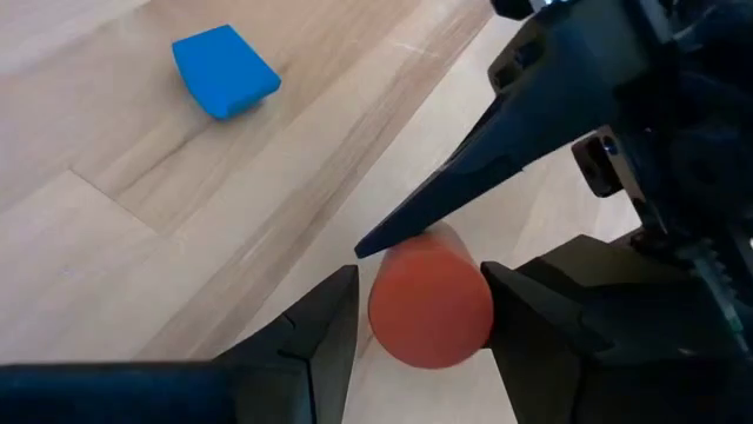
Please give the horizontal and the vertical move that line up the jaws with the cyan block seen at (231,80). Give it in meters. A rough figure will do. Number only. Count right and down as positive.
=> [-0.08, -0.05]
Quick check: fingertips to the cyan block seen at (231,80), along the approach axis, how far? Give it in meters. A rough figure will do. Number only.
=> 0.08
